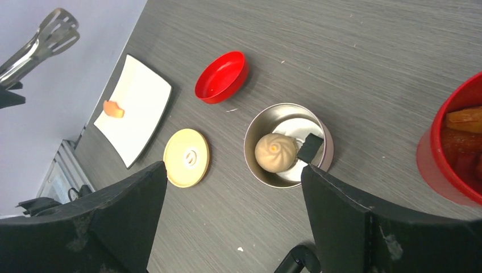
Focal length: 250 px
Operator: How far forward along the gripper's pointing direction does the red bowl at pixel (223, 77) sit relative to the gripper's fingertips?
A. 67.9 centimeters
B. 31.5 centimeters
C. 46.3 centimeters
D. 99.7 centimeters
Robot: B.
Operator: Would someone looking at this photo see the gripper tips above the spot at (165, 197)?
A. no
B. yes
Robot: B.
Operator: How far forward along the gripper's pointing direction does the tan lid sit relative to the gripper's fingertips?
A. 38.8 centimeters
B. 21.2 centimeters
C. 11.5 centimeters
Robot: B.
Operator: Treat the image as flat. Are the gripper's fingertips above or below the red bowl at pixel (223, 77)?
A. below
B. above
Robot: A.
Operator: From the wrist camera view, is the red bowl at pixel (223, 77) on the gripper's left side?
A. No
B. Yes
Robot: B.
